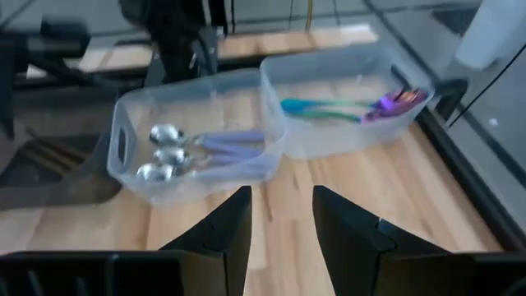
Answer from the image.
Relative to the end effector, the teal handle @ (348, 104) falls on the right.
Along the tool axis, the teal handle @ (348, 104) sits beyond the tool tip by 33.5 cm.
